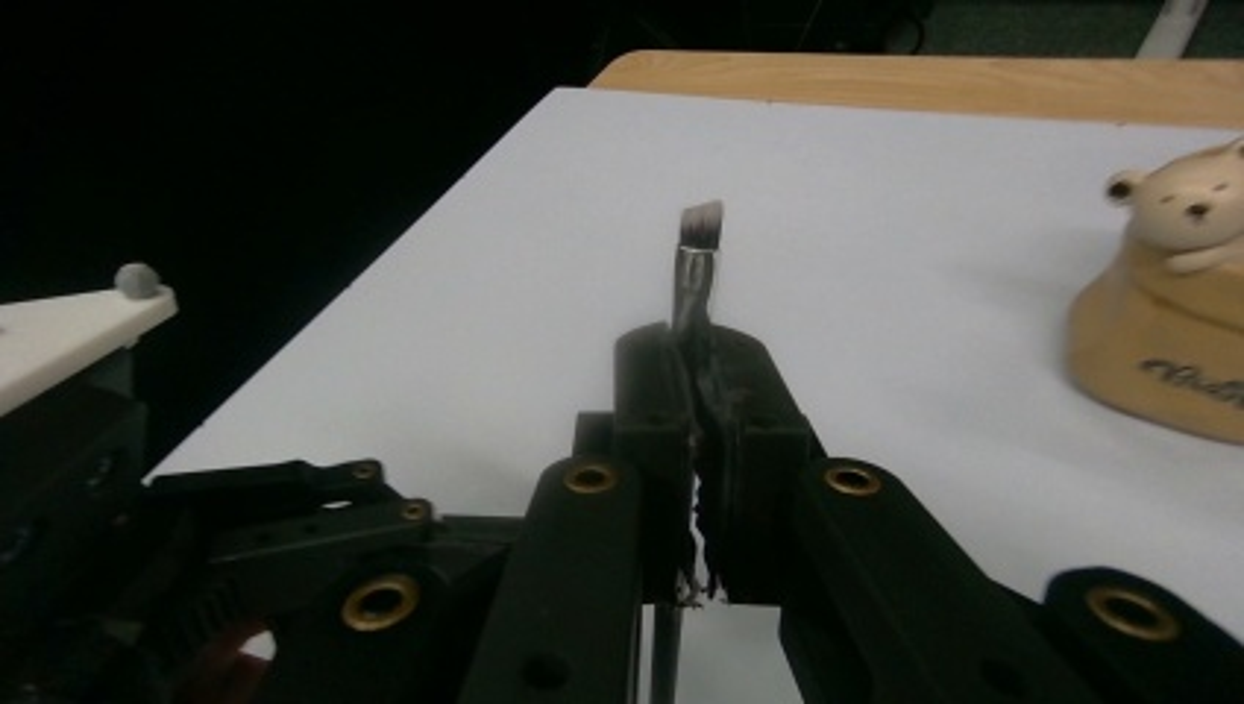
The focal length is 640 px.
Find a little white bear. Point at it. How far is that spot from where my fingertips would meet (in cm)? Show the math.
Where the fingertips would meet: pixel (671, 400), depth ≈ 11.2 cm
Little white bear: pixel (1186, 198), depth ≈ 17.1 cm
Forward = object depth - fingertip depth = 17.1 - 11.2 = 5.9 cm
Right of the fingertips ≈ 14.5 cm
Down from the fingertips ≈ -5.0 cm
Distance = sqrt(forward^2 + right^2 + down^2) = sqrt(5.9^2 + 14.5^2 + (-5.0)^2) = 16.4 cm
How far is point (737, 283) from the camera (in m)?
0.336
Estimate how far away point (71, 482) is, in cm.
12.2
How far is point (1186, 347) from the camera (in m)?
0.198
